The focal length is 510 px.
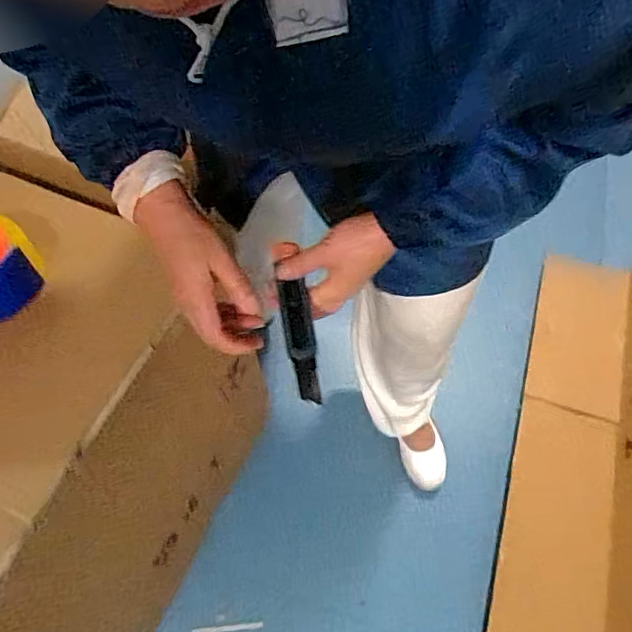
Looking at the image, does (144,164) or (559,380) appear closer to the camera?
(144,164)

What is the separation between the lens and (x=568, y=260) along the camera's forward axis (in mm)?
1345

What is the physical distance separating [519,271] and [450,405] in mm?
408

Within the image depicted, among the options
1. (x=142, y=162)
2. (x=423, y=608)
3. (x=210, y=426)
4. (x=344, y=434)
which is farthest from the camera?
(x=344, y=434)

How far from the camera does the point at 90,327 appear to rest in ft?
2.271

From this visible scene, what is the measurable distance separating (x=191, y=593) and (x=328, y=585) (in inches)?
10.78

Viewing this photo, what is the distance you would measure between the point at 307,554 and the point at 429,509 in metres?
0.280

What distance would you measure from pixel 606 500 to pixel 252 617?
0.771 meters

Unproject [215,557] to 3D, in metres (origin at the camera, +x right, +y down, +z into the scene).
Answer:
(-0.206, 0.498, 1.041)

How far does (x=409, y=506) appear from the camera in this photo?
1.101m

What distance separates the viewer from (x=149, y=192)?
44.0cm

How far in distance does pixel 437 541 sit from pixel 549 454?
31.6cm

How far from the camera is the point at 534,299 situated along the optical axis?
129.2 cm

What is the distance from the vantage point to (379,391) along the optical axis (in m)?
1.053

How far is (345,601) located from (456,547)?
10.11 inches

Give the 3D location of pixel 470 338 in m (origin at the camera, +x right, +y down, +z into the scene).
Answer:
(0.391, 0.059, 1.279)

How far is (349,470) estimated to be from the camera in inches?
44.75

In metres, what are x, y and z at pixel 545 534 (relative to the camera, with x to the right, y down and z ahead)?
(0.473, 0.451, 1.030)

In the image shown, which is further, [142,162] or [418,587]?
[418,587]

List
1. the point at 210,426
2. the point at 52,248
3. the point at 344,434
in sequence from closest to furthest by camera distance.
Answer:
the point at 52,248, the point at 210,426, the point at 344,434

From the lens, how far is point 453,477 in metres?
1.138

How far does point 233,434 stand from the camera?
0.878 metres

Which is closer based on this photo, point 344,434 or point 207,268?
point 207,268
